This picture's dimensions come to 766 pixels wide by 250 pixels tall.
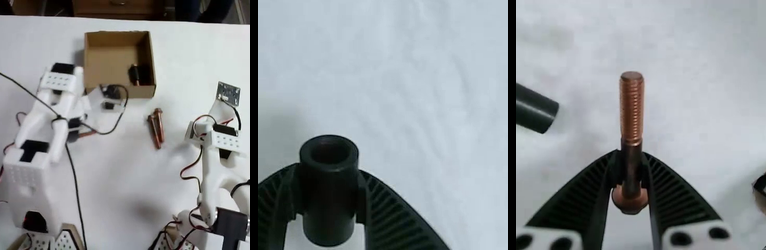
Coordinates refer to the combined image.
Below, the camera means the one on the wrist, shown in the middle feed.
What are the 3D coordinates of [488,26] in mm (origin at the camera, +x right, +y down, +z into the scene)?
(41, -39, 146)

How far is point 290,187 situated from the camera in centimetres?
11.3

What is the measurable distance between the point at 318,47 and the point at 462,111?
64mm

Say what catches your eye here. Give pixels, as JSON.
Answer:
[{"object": "black sleeve", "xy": [329, 167]}]

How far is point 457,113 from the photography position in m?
0.148

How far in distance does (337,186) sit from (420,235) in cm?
3.3

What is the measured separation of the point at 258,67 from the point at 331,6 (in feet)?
0.129

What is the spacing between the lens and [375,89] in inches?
5.76

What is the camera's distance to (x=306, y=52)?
144mm

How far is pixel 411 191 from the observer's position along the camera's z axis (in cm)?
15.0

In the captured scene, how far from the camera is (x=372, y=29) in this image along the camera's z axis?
0.145m

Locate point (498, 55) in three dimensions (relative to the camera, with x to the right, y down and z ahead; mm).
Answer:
(45, -27, 147)

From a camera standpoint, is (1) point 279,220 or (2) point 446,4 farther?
(2) point 446,4

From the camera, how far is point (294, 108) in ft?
0.478

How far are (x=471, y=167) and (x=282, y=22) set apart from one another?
0.098 meters

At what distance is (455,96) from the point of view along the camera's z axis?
0.148 meters
